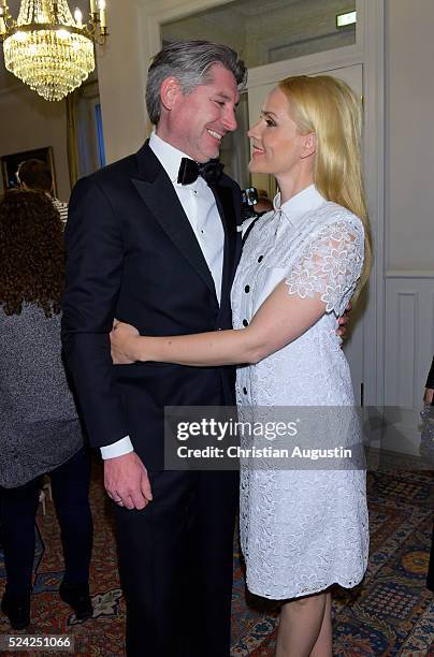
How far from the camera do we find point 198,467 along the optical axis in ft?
5.15

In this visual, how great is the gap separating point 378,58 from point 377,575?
2.84 meters

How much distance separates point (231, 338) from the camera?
1.36m

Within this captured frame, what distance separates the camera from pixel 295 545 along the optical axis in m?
1.49

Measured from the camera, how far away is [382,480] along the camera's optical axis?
11.0 feet

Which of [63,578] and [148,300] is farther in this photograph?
[63,578]

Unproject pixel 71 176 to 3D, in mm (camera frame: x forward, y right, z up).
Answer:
(7055, -1788, 1867)

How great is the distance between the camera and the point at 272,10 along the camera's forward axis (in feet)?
14.1

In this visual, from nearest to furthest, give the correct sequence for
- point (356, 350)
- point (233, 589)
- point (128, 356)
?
point (128, 356) < point (233, 589) < point (356, 350)

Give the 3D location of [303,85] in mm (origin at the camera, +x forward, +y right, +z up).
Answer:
(1409, 212, 597)

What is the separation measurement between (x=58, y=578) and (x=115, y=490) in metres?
1.43

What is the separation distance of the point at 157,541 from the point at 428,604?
1.32 m

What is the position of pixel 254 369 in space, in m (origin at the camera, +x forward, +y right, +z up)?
(1.50, 0.10, -0.11)

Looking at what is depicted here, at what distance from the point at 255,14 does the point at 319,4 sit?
54 cm

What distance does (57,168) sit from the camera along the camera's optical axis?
7.23 meters

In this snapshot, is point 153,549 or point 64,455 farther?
point 64,455

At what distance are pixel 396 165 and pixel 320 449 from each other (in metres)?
2.53

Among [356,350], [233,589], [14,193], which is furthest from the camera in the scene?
[356,350]

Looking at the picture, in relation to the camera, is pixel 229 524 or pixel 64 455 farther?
pixel 64 455

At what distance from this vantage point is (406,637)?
2.06 metres

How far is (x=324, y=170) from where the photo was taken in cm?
142

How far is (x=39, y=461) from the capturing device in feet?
6.63

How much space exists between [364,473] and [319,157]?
873mm
